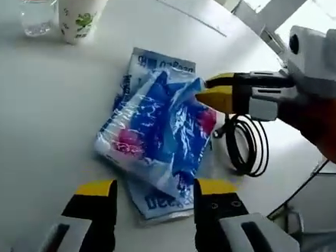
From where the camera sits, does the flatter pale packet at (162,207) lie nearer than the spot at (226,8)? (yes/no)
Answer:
Yes
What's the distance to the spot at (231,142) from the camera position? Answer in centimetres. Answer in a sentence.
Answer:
I'd estimate 23.4 centimeters.
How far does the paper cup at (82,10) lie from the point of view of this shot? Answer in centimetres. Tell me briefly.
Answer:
About 12.7 centimeters from the camera.
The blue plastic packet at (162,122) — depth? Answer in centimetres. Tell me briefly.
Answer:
16.6 centimeters, roughly.
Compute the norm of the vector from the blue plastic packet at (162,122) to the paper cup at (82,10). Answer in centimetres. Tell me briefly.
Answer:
Estimated: 15.8 centimeters.
